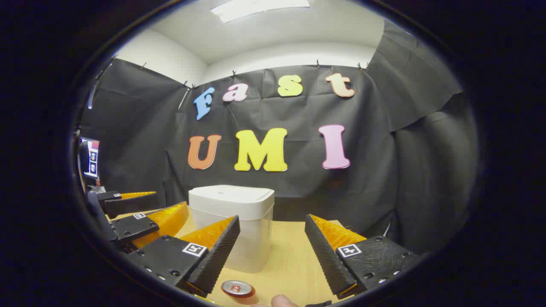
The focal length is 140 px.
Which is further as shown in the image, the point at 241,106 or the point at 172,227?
the point at 241,106

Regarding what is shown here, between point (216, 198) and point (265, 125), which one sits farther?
point (265, 125)

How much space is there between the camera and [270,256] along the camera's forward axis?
385mm

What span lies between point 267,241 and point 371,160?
2.407 feet

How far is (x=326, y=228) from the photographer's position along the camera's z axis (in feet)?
0.36

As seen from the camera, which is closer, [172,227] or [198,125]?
[172,227]

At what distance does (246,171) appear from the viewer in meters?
0.86

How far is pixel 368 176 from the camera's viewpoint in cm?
65.5

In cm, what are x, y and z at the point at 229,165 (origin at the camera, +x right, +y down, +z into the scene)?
(-30.9, 5.5, 88.6)

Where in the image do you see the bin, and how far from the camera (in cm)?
[254, 238], 26.6 cm

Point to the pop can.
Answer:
(237, 288)

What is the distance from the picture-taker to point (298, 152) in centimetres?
80.2

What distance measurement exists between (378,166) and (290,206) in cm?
60.3

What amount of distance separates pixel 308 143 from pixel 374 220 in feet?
2.36

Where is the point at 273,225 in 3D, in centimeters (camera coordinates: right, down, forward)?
(-0.6, 44.1, 69.1)

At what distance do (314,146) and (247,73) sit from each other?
3.433 ft

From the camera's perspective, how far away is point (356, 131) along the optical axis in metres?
0.70

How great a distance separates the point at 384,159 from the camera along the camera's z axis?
63.0 centimetres

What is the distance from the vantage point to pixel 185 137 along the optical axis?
1.01 meters
